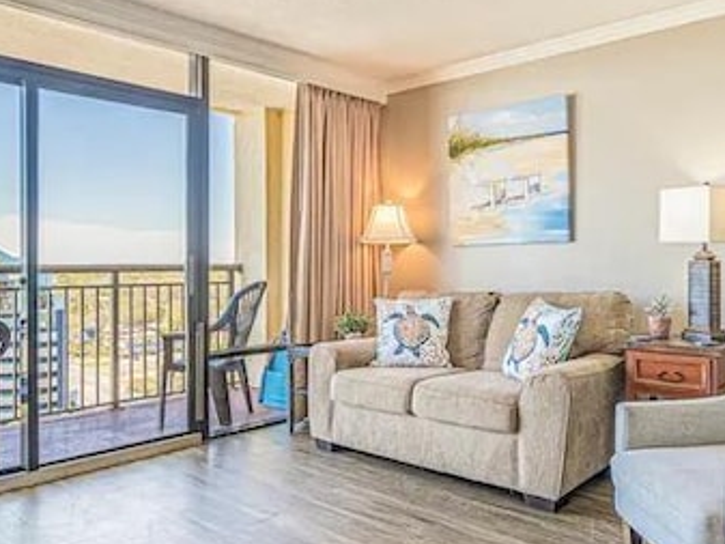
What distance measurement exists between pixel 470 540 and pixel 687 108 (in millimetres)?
2545

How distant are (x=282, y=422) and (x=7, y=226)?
2.06 metres

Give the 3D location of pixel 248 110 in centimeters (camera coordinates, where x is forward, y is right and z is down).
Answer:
(537, -95, -137)

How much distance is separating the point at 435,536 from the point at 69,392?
256 centimetres

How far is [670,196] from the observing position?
3.02 meters

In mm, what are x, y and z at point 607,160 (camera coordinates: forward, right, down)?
(3665, 1480, -674)

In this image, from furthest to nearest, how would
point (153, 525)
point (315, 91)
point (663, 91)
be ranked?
point (315, 91)
point (663, 91)
point (153, 525)

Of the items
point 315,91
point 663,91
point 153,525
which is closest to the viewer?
point 153,525

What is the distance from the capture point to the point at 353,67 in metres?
4.52

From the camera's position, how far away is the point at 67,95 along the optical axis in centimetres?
346

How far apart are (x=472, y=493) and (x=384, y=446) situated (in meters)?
0.57

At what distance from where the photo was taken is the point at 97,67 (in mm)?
3909

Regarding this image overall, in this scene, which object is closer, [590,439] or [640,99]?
[590,439]

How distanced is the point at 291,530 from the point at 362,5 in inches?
104

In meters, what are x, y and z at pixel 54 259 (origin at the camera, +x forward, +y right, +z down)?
(3.46, -1.62, -0.07)

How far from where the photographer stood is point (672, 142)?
3404mm

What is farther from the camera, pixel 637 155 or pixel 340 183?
pixel 340 183

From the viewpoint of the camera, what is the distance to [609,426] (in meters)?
3.07

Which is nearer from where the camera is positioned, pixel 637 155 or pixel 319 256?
pixel 637 155

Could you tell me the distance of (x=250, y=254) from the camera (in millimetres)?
5392

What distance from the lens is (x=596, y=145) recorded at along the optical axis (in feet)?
12.2

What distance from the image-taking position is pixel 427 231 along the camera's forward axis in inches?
181

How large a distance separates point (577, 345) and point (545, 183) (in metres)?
1.15
